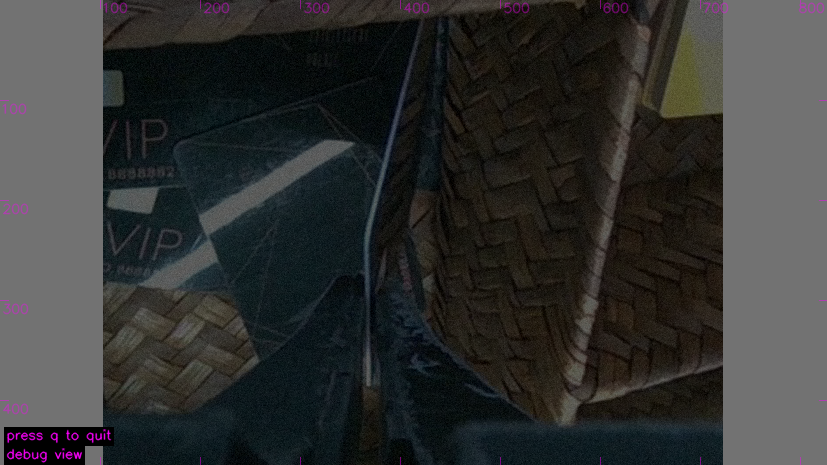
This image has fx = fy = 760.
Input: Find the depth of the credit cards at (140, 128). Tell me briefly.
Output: Somewhere near 169mm.
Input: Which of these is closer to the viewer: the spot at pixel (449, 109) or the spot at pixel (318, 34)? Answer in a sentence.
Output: The spot at pixel (318, 34) is the nearer one.
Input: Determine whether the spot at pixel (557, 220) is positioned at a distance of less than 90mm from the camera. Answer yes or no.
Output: no
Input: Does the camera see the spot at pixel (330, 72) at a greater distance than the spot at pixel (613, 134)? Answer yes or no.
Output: yes
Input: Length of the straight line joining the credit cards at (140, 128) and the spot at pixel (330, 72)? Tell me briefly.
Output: About 46mm.
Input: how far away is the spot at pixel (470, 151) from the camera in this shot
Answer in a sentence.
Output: That's 198mm.
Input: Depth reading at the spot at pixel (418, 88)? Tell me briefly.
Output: 189mm.
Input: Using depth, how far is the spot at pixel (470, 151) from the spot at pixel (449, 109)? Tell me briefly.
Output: Around 15mm, point to point.
